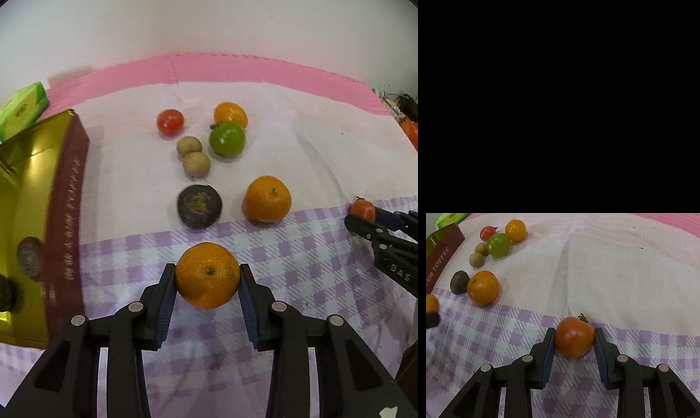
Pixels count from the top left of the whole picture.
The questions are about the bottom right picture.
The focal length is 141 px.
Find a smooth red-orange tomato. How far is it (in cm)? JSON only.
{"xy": [574, 337], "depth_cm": 10.1}
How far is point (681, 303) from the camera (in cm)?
13.7
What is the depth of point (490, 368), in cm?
6.4
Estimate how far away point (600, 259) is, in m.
0.174
